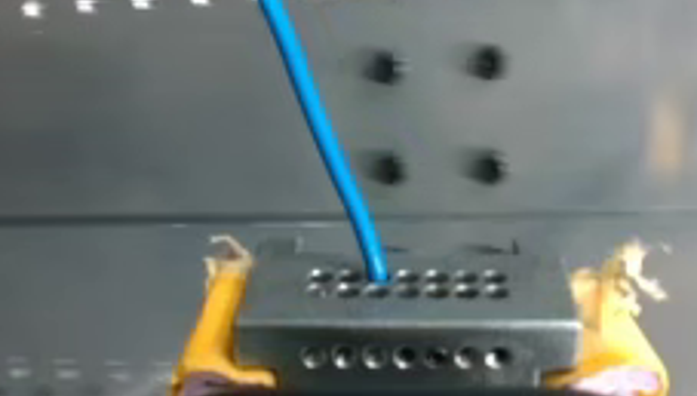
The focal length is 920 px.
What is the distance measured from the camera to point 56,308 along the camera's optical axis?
33.3 cm

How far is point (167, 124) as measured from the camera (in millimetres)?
305

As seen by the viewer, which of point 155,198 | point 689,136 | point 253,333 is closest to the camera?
point 253,333

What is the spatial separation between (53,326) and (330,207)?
0.117m

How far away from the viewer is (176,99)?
30.2 cm

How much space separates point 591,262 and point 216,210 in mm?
121

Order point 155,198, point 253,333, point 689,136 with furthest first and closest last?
point 155,198 → point 689,136 → point 253,333

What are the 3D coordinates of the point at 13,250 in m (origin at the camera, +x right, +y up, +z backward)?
(-0.117, -0.019, -0.335)

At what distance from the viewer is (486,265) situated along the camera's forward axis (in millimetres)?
121

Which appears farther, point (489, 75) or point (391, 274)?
point (489, 75)

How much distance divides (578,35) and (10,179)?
0.198 metres

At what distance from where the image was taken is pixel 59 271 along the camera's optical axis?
1.082ft

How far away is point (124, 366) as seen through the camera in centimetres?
32.9

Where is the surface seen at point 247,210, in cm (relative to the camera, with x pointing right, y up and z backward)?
(-3.3, -0.4, -30.1)

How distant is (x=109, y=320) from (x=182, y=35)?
0.339ft

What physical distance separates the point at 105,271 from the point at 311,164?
0.087 meters

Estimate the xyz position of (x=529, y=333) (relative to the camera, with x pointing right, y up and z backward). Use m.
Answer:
(0.022, -0.016, -0.109)

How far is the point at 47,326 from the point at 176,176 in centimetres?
7.9

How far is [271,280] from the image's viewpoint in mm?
121

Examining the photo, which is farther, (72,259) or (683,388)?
(72,259)

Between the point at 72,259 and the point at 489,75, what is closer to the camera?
the point at 489,75

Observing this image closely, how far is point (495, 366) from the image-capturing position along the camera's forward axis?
111 mm

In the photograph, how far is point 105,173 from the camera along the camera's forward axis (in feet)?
1.036
